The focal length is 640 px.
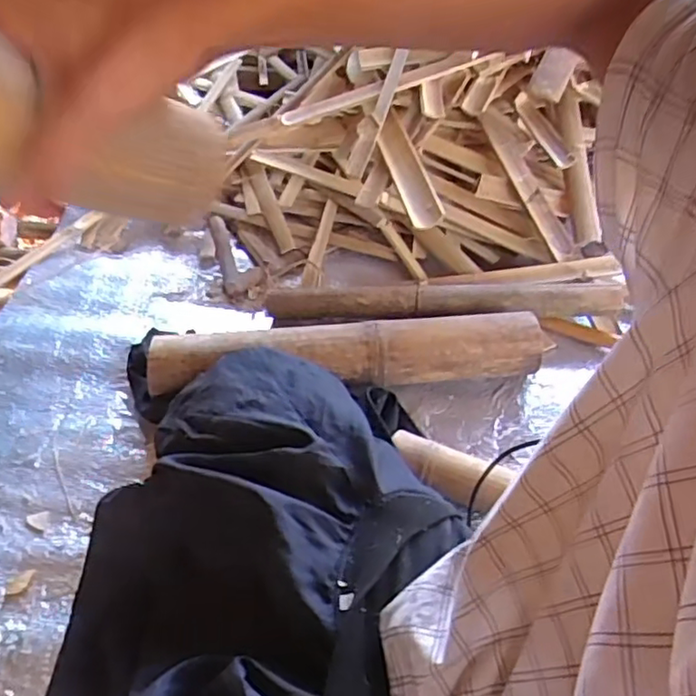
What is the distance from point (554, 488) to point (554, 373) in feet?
1.650

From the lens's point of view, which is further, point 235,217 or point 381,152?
point 235,217

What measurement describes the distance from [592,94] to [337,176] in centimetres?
44.1

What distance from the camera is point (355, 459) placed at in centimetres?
61.5

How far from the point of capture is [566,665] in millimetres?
388

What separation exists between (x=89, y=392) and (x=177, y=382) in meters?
0.160

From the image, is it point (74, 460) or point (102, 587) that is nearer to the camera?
point (102, 587)

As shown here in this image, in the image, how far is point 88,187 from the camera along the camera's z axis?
306 millimetres

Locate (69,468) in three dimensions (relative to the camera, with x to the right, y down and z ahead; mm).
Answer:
(-360, 156, 824)

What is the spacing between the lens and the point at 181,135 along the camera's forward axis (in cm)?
33.1

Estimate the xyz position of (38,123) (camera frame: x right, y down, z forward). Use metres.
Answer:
(-0.131, -0.095, 0.270)

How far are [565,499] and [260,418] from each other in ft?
1.087

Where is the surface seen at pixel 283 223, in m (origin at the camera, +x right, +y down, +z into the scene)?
(-0.115, -0.221, 1.131)

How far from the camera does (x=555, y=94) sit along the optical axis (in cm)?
99.2

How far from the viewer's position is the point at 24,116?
269 mm

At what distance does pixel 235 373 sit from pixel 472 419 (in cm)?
33.0

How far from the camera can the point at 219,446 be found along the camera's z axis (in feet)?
2.090

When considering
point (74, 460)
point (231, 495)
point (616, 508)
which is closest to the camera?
point (616, 508)

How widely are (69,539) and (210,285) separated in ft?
1.525

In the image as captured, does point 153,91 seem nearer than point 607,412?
Yes

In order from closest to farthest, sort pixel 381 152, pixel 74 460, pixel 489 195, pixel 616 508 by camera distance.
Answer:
pixel 616 508 → pixel 74 460 → pixel 381 152 → pixel 489 195

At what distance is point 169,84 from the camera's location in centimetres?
28.6

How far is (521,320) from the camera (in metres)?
0.860
